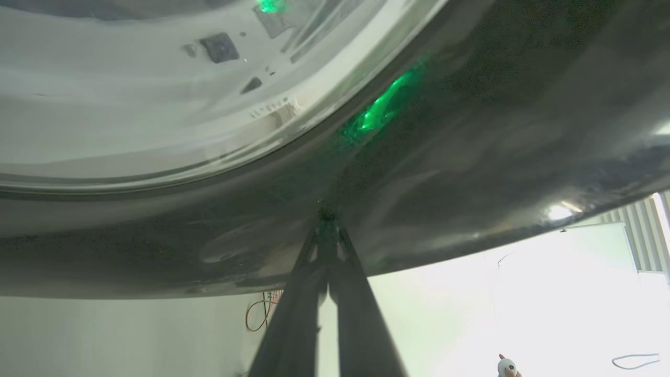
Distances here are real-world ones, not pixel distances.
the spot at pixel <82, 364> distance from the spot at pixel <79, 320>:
7.8 cm
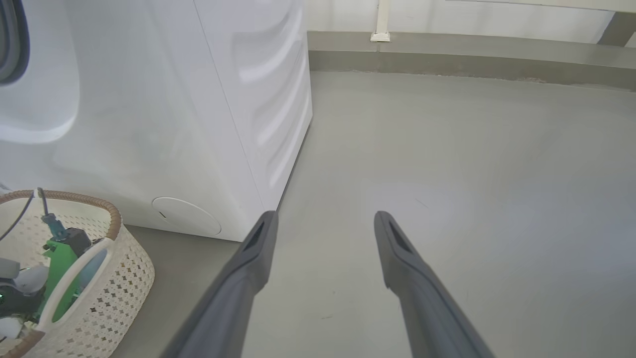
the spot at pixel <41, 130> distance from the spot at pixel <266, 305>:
37.1 cm
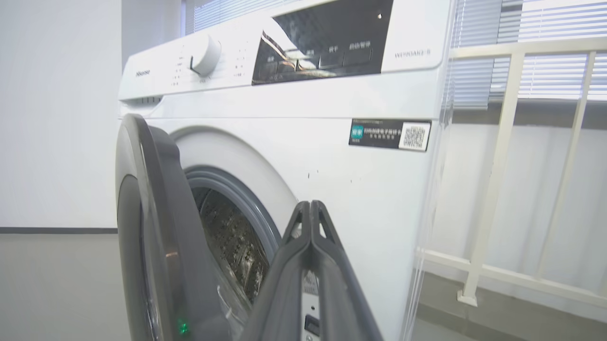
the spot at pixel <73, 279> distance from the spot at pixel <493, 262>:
167.7 cm
